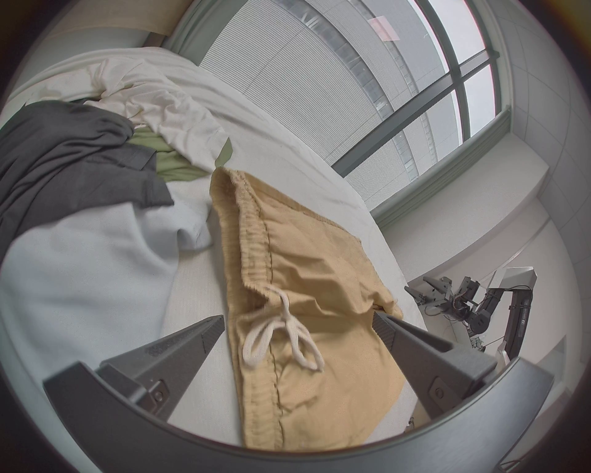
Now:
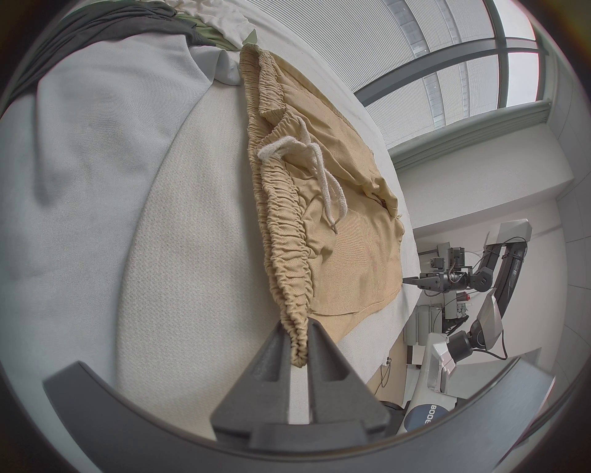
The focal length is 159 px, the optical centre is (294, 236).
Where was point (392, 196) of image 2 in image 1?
[388, 302]
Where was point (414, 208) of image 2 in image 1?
[408, 259]
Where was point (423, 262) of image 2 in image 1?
[429, 309]
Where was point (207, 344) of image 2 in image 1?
out of view
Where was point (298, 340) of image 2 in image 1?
out of view
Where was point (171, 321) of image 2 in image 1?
out of view
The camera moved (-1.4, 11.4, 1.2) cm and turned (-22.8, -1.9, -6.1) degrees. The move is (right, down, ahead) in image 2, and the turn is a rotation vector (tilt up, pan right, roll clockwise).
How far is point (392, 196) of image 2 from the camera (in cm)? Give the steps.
Same point in image 1: (388, 302)
Lens distortion: too large to triangulate
Estimated depth ≈ 28.9 cm
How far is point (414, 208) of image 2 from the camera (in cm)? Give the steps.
Same point in image 1: (408, 259)
Lens distortion: too large to triangulate
Estimated depth ≈ 160.2 cm
